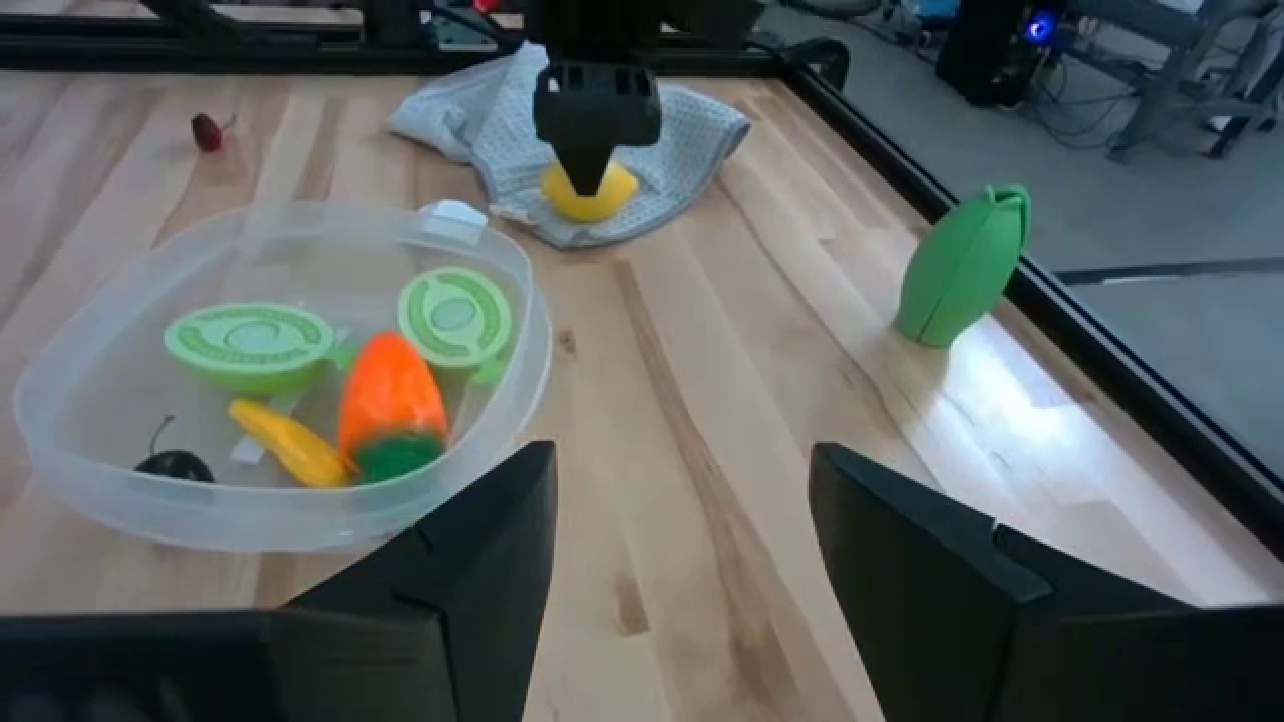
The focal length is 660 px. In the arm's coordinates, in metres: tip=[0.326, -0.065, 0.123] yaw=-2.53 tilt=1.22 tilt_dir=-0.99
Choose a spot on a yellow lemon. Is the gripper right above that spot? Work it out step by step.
Yellow lemon: pixel (586, 209)
Going straight down, the gripper lands: below the picture
Gap right in the picture ≈ -0.034 m
Gap up in the picture ≈ 0.296 m
Picture right, in the arm's axes = (cos(yaw), sin(yaw)) = (cos(-2.53), sin(-2.53)) = (-0.819, -0.574)
Picture up, in the arm's axes = (-sin(yaw), cos(yaw)) = (0.574, -0.819)
Move = gap right × picture right + gap up × picture up = -0.034 × (-0.819, -0.574) + 0.296 × (0.574, -0.819) = (0.198, -0.223) m
Goal = tip + move = (0.326, -0.065) + (0.198, -0.223) = (0.524, -0.288) m
Distance to move = √(0.198² + (-0.223)²) = 0.298 m
Lined up (within 0.02 m)? 0.298 ≥ 0.02, so no
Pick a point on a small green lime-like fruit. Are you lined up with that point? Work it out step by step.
Small green lime-like fruit: pixel (390, 458)
Going straight down, the gripper lands: below the picture
Gap right in the picture ≈ -0.089 m
Gap up in the picture ≈ 0.078 m
Picture right, in the arm's axes = (cos(yaw), sin(yaw)) = (cos(-2.53), sin(-2.53)) = (-0.819, -0.574)
Picture up, in the arm's axes = (-sin(yaw), cos(yaw)) = (0.574, -0.819)
Move = gap right × picture right + gap up × picture up = -0.089 × (-0.819, -0.574) + 0.078 × (0.574, -0.819) = (0.118, -0.013) m
Goal = tip + move = (0.326, -0.065) + (0.118, -0.013) = (0.444, -0.078) m
Distance to move = √(0.118² + (-0.013)²) = 0.119 m
Lined up (within 0.02 m)? 0.119 ≥ 0.02, so no
